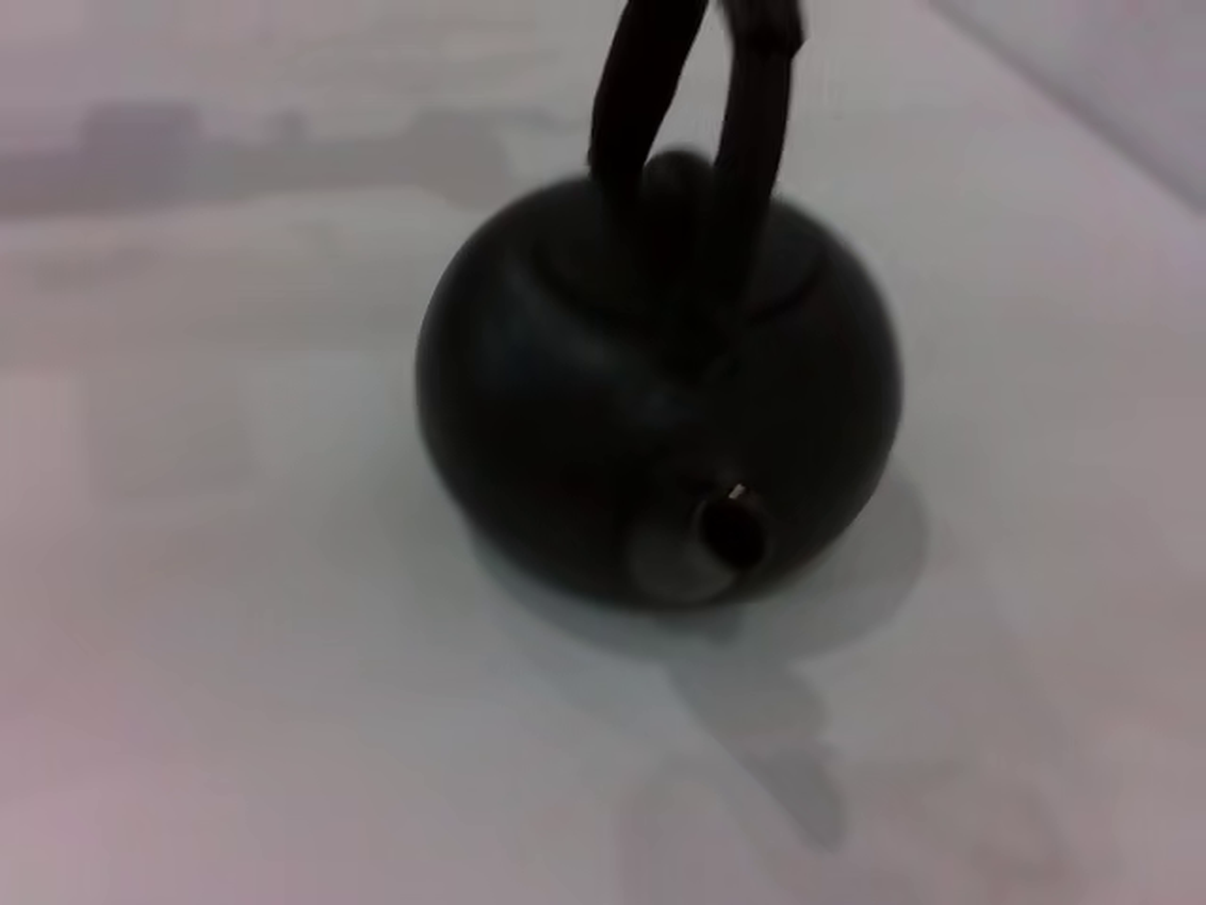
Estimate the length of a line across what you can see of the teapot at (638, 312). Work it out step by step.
Real size ≈ 11.1 cm
Edges: (417, 376), (851, 252)
Apparent size = √((851 − 417)² + (376 − 252)²) = 451 px
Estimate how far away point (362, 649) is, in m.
0.28
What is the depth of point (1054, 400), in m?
0.38
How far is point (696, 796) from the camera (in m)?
0.26
